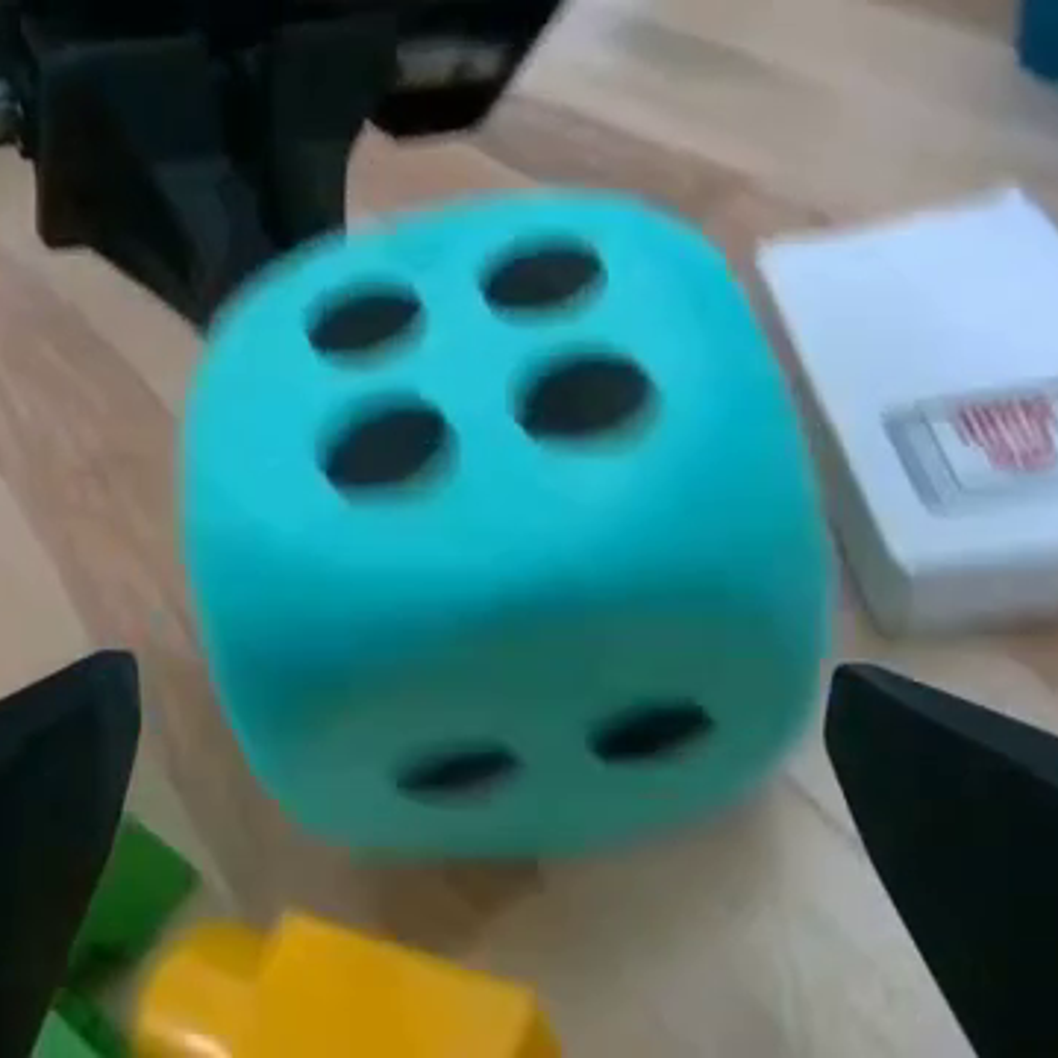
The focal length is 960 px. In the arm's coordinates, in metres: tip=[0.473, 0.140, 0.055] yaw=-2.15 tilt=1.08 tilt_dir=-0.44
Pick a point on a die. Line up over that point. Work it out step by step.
Die: pixel (504, 542)
Going straight down, the gripper lands at: (489, 694)
Error right in the picture ≈ 0.006 m
Error up in the picture ≈ 0.006 m
Picture right, in the arm's axes = (cos(yaw), sin(yaw)) = (cos(-2.15), sin(-2.15)) = (-0.547, -0.837)
Picture up, in the arm's axes = (-sin(yaw), cos(yaw)) = (0.837, -0.547)
Move = error right × picture right + error up × picture up = 0.006 × (-0.547, -0.837) + 0.006 × (0.837, -0.547) = (0.002, -0.008) m
Goal = tip + move = (0.473, 0.140) + (0.002, -0.008) = (0.475, 0.132) m
Length of the move = √(0.002² + (-0.008)²) = 0.008 m
Lined up to begin with (within 0.02 m)? 0.008 < 0.02, so yes
